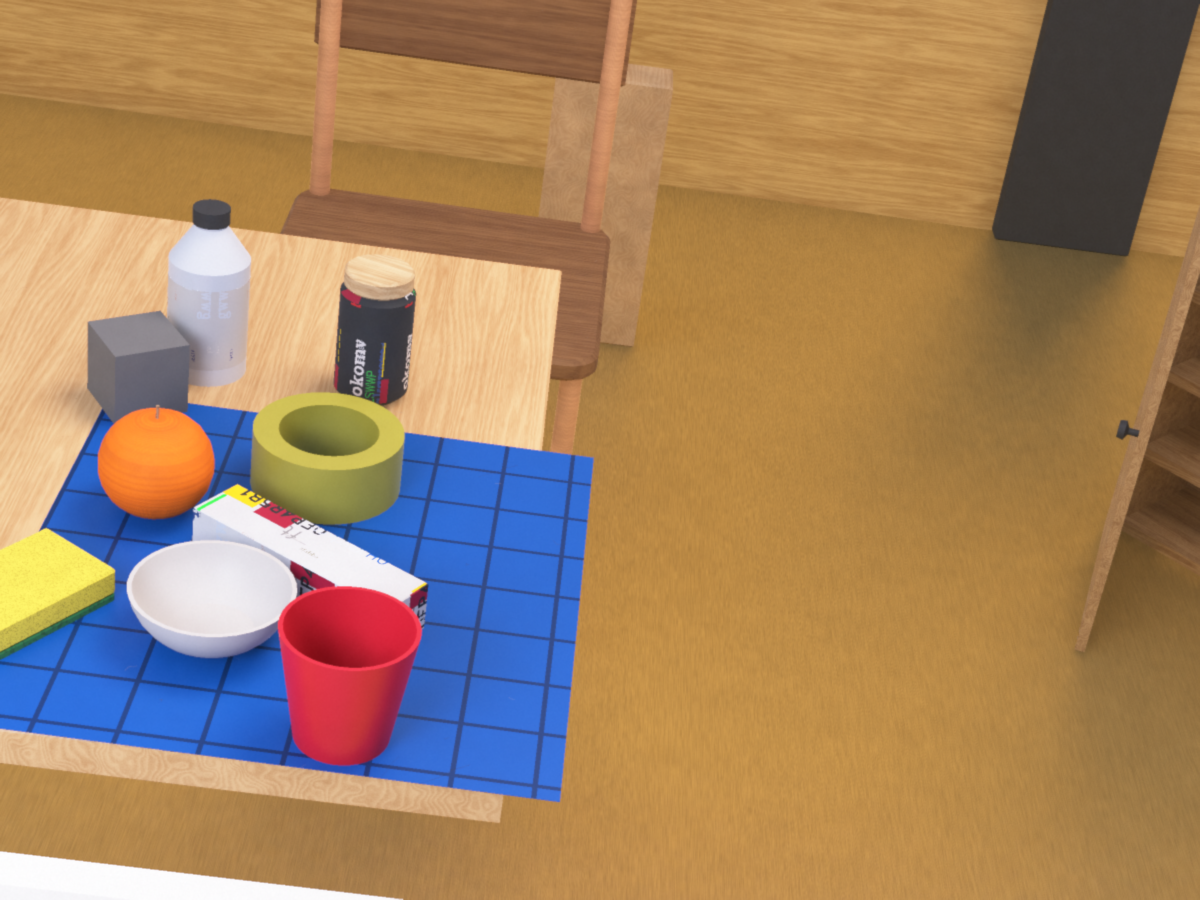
Between the spot at (770, 20) and the block seen at (137, 364), which is nearer the lens?
=> block seen at (137, 364)
Depth of the jar seen at (375, 328) from the viewer, in centimeters? Just the number.
=> 167
I want to know how far the spot at (388, 66) is from the camera. Answer in centimeters. Just the number.
=> 415
